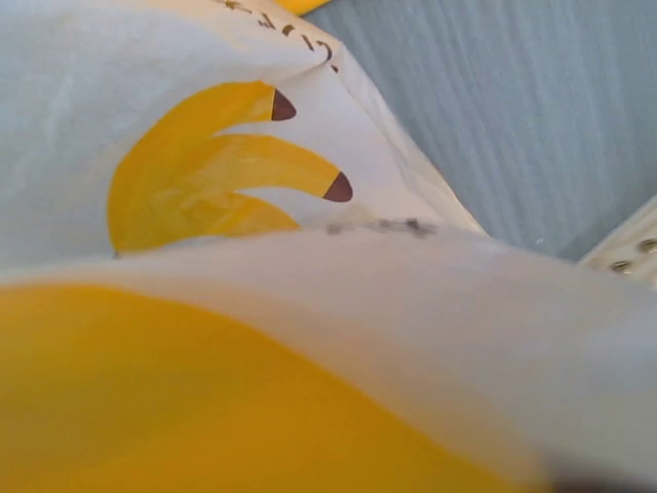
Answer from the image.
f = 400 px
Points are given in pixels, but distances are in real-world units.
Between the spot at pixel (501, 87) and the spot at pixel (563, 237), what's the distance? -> ~11.2 cm.
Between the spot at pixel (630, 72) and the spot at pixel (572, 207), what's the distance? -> ~8.7 cm.
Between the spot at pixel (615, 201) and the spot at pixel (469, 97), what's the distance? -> ~13.9 cm.
